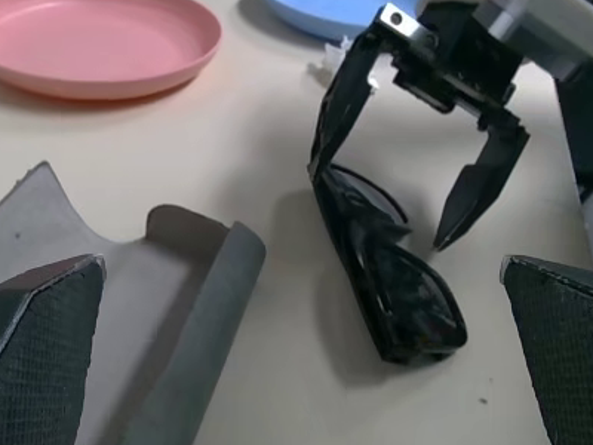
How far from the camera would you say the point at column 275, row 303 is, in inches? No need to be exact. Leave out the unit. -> 11
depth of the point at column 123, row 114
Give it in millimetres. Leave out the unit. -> 385
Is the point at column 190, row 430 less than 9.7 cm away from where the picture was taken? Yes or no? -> No.
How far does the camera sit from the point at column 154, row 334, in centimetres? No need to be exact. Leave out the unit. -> 24
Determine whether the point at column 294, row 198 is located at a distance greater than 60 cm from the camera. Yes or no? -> No.
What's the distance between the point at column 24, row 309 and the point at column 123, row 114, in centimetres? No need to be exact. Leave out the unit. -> 34
